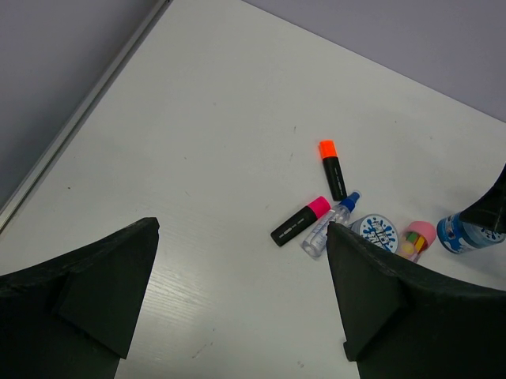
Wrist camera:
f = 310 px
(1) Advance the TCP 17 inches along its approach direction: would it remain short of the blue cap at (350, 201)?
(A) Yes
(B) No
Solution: (B)
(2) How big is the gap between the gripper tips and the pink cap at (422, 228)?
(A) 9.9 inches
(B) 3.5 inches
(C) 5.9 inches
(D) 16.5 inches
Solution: (D)
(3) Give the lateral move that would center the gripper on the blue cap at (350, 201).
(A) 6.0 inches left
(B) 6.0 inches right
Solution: (B)
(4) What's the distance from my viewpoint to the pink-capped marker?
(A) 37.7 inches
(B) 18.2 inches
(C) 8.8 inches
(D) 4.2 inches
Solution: (B)
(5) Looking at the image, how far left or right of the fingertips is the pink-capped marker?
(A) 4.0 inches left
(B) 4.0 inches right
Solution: (B)
